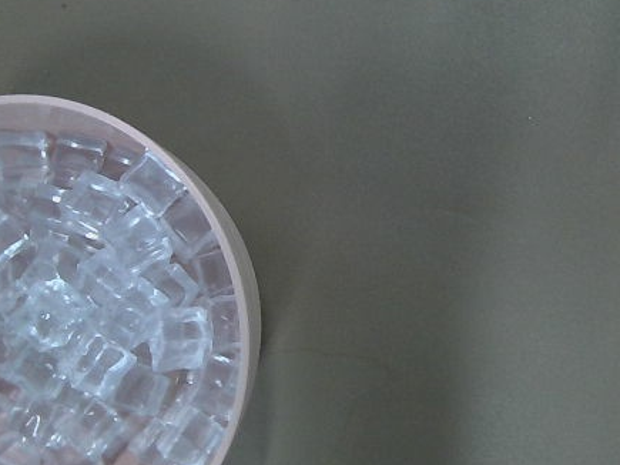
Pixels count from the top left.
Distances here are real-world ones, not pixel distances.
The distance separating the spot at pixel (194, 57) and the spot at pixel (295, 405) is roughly 0.196 m.
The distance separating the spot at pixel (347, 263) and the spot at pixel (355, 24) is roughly 0.124 m.
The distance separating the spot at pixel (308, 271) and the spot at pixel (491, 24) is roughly 0.157 m.
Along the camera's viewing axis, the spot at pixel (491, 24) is 0.323 m out.
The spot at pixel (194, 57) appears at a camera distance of 0.363 m.
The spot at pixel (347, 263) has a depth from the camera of 0.346 m.
